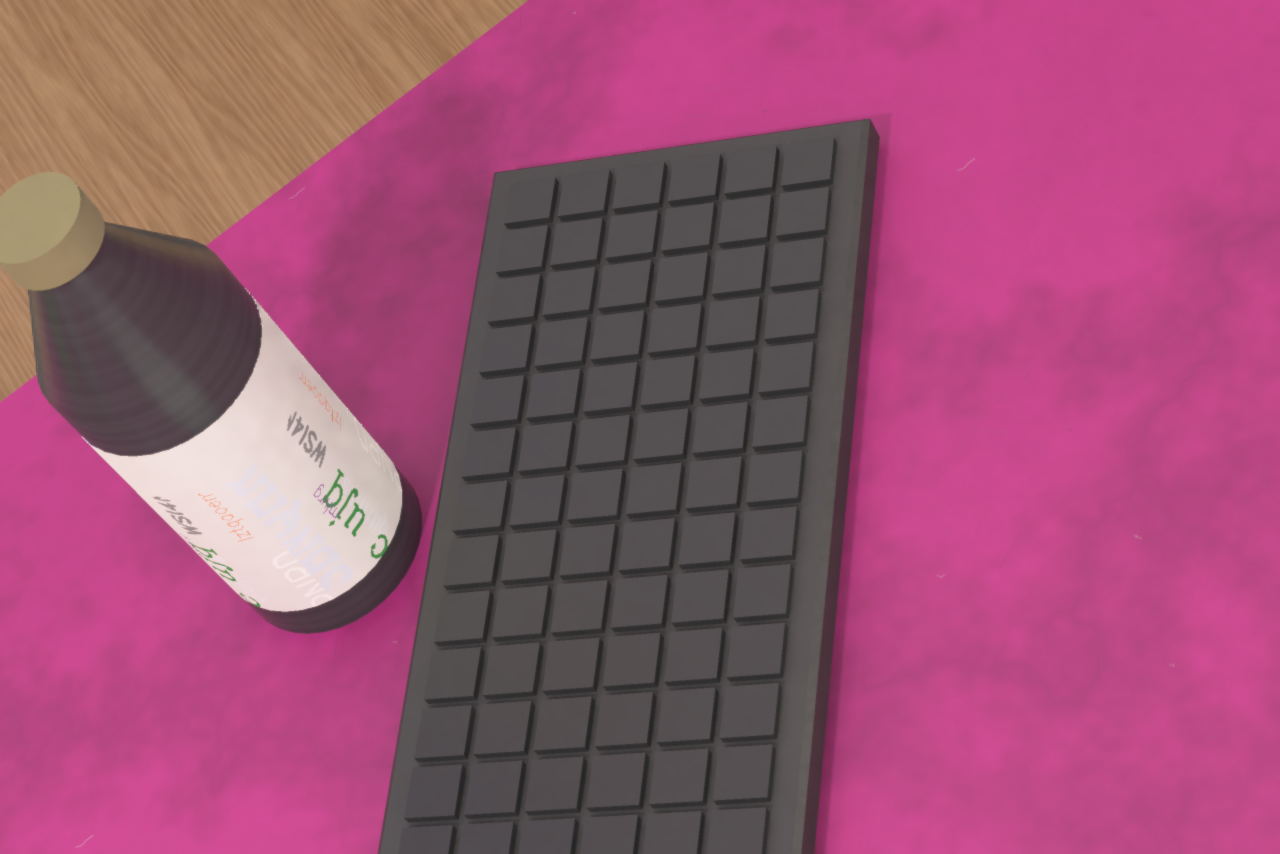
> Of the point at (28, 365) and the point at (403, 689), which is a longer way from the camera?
the point at (28, 365)
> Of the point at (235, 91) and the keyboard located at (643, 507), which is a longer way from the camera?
the point at (235, 91)
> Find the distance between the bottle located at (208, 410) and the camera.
84.8 cm
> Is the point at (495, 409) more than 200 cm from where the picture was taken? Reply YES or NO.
NO
